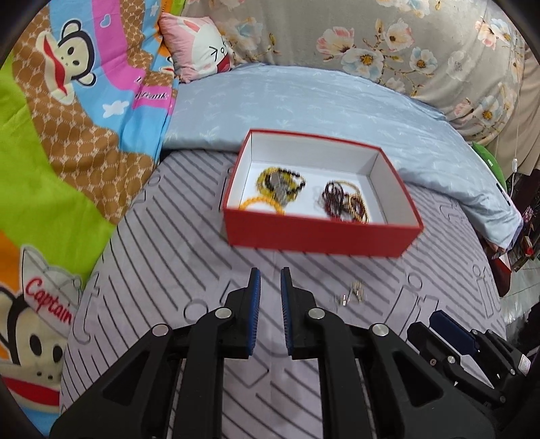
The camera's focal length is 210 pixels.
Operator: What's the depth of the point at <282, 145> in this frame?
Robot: 332 millimeters
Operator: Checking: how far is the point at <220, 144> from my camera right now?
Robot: 351 millimeters
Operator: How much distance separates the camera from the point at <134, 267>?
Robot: 207 millimeters
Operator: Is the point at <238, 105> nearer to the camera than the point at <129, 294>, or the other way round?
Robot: The point at <129, 294>
